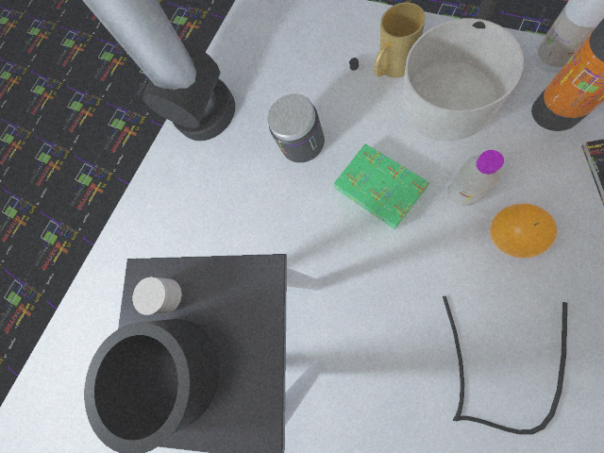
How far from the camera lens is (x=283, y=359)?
0.270 metres

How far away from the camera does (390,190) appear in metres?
0.527

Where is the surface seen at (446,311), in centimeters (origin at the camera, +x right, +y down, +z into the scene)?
(23.2, 13.7, 49.2)

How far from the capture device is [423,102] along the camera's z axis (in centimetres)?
48.5

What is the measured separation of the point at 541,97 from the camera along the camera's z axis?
1.661 feet

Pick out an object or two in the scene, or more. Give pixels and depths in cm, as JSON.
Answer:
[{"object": "pot", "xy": [460, 75], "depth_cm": 57.4}, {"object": "bottle", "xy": [476, 177], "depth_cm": 43.2}, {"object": "jar", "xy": [296, 127], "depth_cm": 51.2}, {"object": "cylinder", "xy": [157, 295], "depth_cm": 28.1}]

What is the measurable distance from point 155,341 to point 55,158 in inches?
72.49

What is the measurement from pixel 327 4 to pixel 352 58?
0.174 metres

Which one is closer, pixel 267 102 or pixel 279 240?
pixel 279 240

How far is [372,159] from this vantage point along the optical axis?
0.546 m

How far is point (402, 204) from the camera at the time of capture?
51.7cm

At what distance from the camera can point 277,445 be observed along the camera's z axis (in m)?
0.254

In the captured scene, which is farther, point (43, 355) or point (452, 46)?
point (43, 355)

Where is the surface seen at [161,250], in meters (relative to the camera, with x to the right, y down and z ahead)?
(-0.289, 0.050, 0.633)

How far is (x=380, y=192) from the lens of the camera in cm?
52.9

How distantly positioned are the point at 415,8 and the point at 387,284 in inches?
18.67

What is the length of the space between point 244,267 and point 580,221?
52.9 centimetres

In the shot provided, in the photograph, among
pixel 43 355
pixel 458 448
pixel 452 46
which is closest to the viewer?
pixel 458 448
